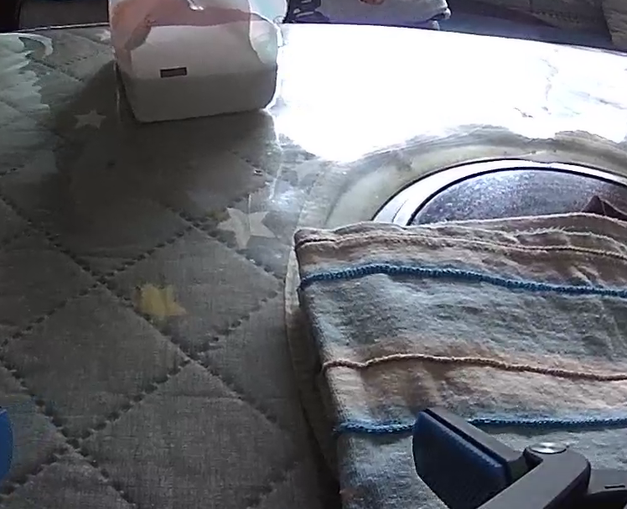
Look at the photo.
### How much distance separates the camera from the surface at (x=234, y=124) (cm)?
roughly 35.6 centimetres

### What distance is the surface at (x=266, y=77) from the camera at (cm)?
roughly 35.3 centimetres

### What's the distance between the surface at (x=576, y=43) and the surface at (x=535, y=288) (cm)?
roughly 171.4 centimetres

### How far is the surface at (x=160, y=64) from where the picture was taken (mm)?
roughly 329 millimetres

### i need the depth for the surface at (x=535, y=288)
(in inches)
roughly 9.0 inches

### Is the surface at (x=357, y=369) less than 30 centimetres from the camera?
yes

